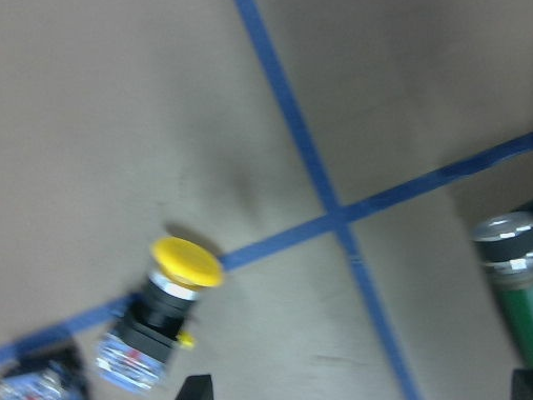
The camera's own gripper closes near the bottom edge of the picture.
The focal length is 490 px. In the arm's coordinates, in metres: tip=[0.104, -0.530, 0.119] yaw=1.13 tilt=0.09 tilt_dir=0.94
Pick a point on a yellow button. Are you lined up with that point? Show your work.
Yellow button: pixel (185, 261)
Going straight down, the gripper lands at: (325, 280)
Error right in the picture: about -0.074 m
Error up in the picture: about 0.019 m
Picture right, in the arm's axes = (cos(yaw), sin(yaw)) = (cos(1.13), sin(1.13)) = (0.427, 0.904)
Picture up, in the arm's axes = (-sin(yaw), cos(yaw)) = (-0.904, 0.427)
Move = error right * picture right + error up * picture up = -0.074 * (0.427, 0.904) + 0.019 * (-0.904, 0.427) = (-0.049, -0.059) m
Goal = tip + move = (0.104, -0.530) + (-0.049, -0.059) = (0.055, -0.589) m
Distance to move = sqrt((-0.049)^2 + (-0.059)^2) = 0.077 m
Lined up (within 0.02 m)? 0.077 >= 0.02, so no
